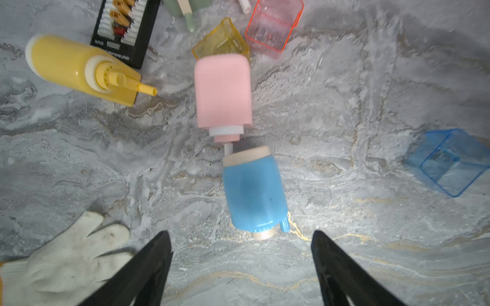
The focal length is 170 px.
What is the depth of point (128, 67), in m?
0.215
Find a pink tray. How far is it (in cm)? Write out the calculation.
Pixel: (273, 26)
Endpoints: (252, 14), (292, 30)
Size in pixels = sqrt((292 - 252)^2 + (30 - 14)^2) = 43 px
Physical size ≈ 5.8 cm
Depth = focal length * physical size / size in pixels = 170 * 5.8 / 43 = 22.9 cm
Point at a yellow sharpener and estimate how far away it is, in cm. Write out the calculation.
Pixel: (79, 69)
Endpoints: (84, 92), (98, 48)
Size in pixels = sqrt((98 - 84)^2 + (92 - 48)^2) = 46 px
Physical size ≈ 4.5 cm
Depth = focal length * physical size / size in pixels = 170 * 4.5 / 46 = 16.6 cm
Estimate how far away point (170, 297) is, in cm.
23.9
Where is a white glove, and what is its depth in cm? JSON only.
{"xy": [60, 259], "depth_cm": 24.5}
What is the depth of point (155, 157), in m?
0.243
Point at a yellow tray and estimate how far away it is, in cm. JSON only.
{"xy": [222, 40], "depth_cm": 22.9}
